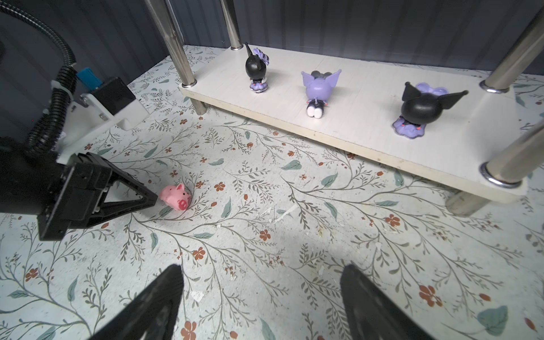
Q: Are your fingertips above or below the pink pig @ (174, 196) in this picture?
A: below
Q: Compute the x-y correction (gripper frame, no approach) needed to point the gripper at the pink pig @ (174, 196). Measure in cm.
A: 12 centimetres to the left; 7 centimetres down
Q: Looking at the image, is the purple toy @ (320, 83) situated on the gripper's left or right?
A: right
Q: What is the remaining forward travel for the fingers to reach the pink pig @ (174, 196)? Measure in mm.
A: 161 millimetres
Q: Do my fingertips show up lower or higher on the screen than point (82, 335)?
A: higher
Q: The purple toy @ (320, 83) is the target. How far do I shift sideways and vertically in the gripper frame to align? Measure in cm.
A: 8 centimetres to the right; 6 centimetres up
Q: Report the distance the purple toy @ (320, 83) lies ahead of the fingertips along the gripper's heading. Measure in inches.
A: 9 inches
